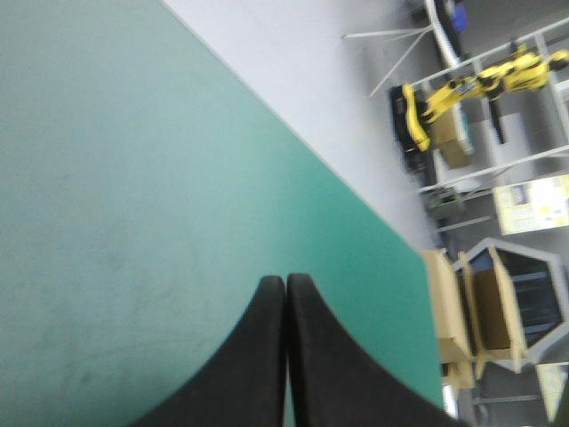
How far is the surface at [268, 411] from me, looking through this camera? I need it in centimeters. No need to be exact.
6 cm, roughly.
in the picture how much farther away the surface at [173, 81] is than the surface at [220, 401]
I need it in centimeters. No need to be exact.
It's 41 cm farther away.
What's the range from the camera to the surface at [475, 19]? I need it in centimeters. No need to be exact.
Looks like 434 cm.
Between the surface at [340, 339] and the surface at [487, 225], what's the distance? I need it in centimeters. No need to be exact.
It's about 457 cm.
